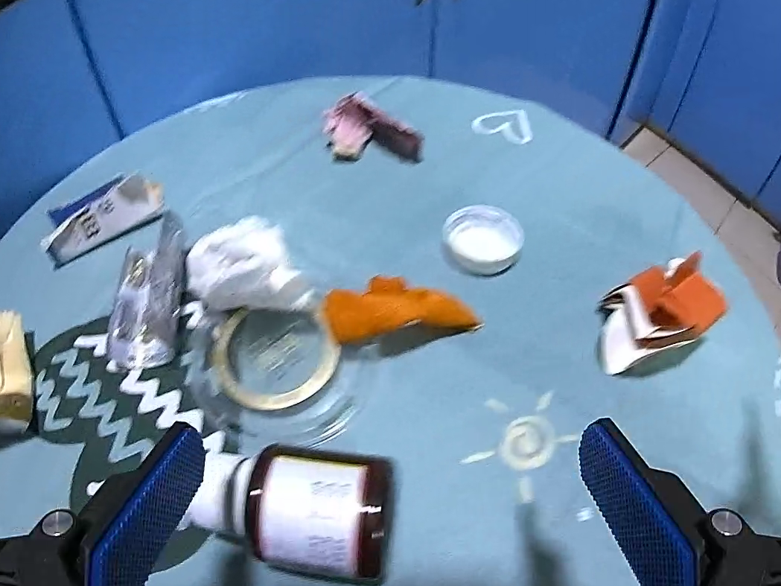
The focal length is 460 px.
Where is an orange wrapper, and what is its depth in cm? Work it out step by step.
Position in the image: (393, 313)
Edges: (322, 315), (460, 299)
Span in pixels = √((460 − 322)² + (315 − 299)²) = 139 px
Real span ≈ 6.3 cm
Depth = focal length × real span / span in pixels = 460 × 6.3 / 139 = 20.8 cm
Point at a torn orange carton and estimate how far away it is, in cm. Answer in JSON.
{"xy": [661, 309], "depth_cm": 19.3}
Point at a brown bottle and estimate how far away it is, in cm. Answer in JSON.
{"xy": [319, 517], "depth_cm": 12.6}
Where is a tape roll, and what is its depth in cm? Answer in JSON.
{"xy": [278, 357], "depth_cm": 20.6}
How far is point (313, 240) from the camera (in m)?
0.246
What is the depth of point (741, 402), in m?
0.186
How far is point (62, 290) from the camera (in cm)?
23.0
